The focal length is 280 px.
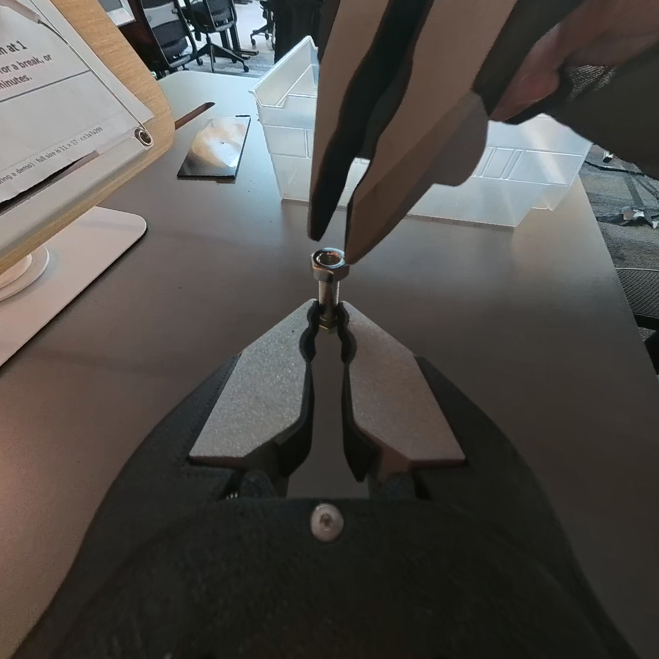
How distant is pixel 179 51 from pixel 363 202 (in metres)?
3.057

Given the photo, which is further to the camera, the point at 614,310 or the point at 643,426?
the point at 614,310

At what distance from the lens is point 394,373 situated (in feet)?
0.289

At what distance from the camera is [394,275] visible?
259 mm

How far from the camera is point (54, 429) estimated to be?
176 mm

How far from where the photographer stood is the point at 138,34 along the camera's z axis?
1.811 m

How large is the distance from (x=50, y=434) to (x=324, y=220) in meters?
0.214

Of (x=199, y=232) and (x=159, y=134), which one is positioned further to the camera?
(x=199, y=232)

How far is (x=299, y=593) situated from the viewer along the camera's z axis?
4.2 centimetres

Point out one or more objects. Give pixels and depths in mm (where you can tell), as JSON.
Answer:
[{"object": "dark worktop", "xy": [481, 321], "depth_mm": 230}, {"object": "sheet", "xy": [64, 117], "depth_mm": 183}, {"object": "clear plastic bin", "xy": [285, 117]}, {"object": "nut", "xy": [328, 264], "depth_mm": 126}, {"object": "upright bolt", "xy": [327, 299], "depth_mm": 132}, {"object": "dark flat plate", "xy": [217, 149], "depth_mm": 392}]

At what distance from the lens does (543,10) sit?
6.5 cm

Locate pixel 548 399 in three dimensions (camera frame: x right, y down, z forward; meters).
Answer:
(0.151, 0.048, 0.191)

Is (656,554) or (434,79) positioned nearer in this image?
(434,79)

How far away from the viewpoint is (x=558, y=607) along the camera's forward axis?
0.041 meters

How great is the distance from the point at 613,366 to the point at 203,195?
425 millimetres

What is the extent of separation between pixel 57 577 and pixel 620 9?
1.093 ft

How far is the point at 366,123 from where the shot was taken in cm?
11.2

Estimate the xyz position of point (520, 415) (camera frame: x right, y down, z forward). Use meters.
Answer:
(0.128, 0.057, 0.185)
